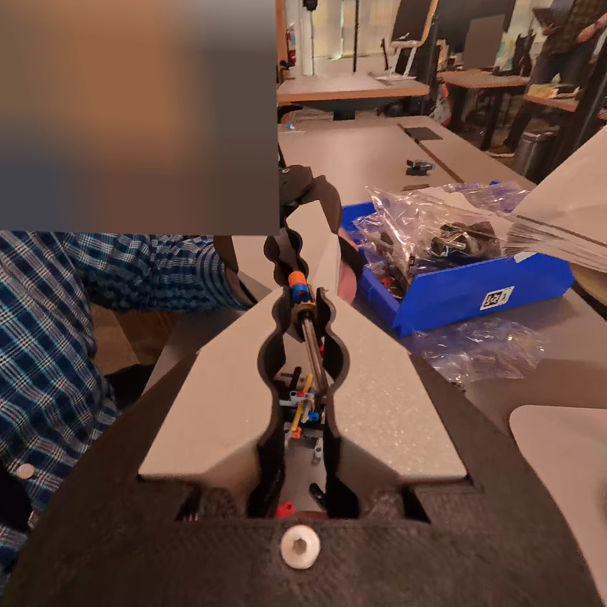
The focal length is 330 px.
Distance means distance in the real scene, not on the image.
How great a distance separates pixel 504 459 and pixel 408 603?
3.6cm

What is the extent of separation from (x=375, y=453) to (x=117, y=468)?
0.051 metres

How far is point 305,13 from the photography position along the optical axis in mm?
5073

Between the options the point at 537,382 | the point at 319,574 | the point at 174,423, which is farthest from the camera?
the point at 537,382

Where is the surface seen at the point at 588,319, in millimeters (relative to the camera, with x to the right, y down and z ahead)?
(375, 25, 427)

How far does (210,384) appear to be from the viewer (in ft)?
0.269

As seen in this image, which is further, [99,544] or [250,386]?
[250,386]

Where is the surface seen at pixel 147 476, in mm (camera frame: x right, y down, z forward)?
(-30, 34, 61)

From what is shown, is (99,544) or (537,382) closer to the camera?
(99,544)

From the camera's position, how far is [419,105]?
69.57 inches

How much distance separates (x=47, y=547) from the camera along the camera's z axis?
50mm

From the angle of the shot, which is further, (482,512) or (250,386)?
(250,386)

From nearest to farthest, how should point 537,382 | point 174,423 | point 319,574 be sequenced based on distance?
point 319,574
point 174,423
point 537,382

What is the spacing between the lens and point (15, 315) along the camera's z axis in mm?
240

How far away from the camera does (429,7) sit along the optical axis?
1752mm

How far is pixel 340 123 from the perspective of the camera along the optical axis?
5.269 ft

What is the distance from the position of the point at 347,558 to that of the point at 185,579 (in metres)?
0.023

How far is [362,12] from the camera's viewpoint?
15.855 ft

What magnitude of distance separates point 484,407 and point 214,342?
33.1 cm

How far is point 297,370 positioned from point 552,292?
37.6 centimetres

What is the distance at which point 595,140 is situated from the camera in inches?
11.77

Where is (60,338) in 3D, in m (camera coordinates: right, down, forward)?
(-0.205, 0.032, 0.273)

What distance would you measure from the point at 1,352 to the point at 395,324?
36.0cm
